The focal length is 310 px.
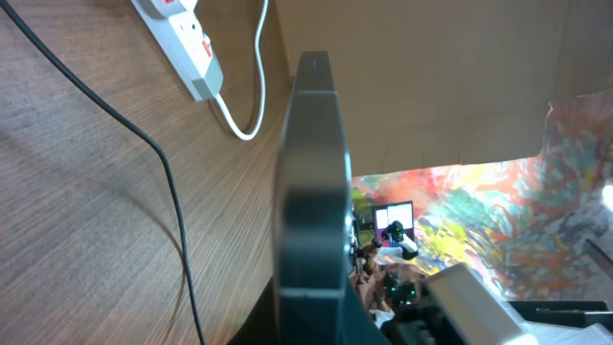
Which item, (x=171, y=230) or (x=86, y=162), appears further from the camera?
(x=171, y=230)

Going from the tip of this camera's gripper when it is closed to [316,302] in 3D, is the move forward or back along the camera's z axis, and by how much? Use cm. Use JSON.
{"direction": "back", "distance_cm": 4.2}

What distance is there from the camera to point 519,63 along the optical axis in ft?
2.443

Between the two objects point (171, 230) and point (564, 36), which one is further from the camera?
point (564, 36)

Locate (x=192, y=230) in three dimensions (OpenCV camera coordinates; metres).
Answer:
(-0.121, 0.060, 0.325)

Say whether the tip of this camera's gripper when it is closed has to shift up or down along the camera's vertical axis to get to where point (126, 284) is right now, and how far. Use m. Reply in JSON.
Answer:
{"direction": "down", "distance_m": 0.051}

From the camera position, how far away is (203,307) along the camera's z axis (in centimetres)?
6.7

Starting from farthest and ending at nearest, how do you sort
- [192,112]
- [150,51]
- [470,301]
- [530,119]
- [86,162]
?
1. [530,119]
2. [192,112]
3. [150,51]
4. [86,162]
5. [470,301]

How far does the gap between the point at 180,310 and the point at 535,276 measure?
126.04 inches

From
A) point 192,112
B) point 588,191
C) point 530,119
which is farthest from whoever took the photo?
point 588,191

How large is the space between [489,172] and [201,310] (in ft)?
8.973

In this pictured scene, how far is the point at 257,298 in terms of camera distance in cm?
47.4

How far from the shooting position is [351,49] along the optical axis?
2.535 ft

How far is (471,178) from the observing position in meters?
2.413

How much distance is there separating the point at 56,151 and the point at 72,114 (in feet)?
0.095

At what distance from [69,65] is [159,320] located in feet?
0.690

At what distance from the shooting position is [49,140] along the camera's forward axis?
189mm

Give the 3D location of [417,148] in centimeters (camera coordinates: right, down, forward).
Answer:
(31.3, -7.3, 88.1)

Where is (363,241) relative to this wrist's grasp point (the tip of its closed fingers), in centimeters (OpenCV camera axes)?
(43.0, 47.8, 226.7)

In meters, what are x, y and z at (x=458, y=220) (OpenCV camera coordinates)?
(1.234, 0.385, 2.521)

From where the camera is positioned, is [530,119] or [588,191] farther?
[588,191]

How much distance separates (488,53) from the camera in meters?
0.741

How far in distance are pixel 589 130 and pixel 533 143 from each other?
77.79 inches

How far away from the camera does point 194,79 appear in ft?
1.080

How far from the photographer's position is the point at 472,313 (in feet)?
0.422

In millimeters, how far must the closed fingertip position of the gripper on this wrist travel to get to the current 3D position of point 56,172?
185

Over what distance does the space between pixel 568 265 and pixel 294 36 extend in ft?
9.995
